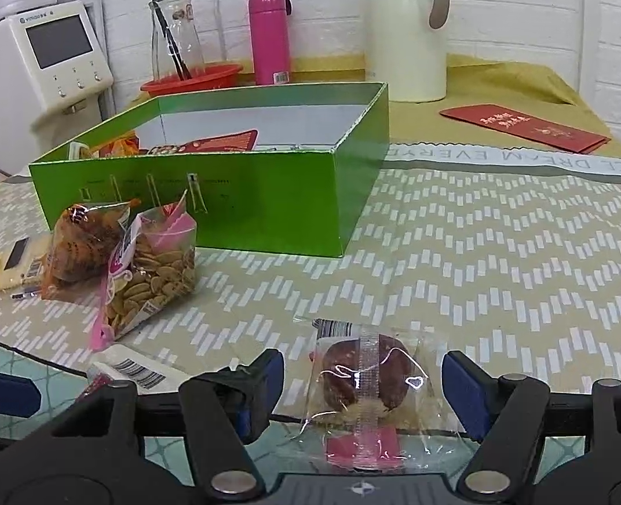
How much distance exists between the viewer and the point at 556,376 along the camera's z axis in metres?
0.17

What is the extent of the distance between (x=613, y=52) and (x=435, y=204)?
1.973 feet

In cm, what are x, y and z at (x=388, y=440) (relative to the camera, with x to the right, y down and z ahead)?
(2.7, 6.9, 14.5)

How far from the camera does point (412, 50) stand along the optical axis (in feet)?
1.91

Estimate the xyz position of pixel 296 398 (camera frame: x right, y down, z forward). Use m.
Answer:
(-0.007, 0.063, 0.179)

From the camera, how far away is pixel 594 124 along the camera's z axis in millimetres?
491

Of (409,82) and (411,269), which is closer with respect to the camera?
(411,269)

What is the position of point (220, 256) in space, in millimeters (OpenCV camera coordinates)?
(-61, 3, 286)

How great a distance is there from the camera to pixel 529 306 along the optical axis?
0.683 feet

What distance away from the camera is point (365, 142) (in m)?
0.30

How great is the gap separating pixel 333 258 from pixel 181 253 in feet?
0.31

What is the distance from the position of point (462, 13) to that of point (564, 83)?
220 mm

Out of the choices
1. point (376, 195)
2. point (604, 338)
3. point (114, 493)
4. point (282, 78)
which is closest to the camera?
point (114, 493)

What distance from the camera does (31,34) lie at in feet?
2.05

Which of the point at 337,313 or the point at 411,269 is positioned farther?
the point at 411,269

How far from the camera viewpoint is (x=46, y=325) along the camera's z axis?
0.24 m

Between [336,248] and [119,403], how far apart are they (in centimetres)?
19.6

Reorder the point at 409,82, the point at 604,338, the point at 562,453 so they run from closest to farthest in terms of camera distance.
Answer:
1. the point at 562,453
2. the point at 604,338
3. the point at 409,82

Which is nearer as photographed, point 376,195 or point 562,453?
point 562,453

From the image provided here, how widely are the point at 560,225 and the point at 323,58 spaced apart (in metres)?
0.59

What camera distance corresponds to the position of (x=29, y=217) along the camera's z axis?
0.40m

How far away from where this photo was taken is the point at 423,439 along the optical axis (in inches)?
5.92

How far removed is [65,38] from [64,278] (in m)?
0.73
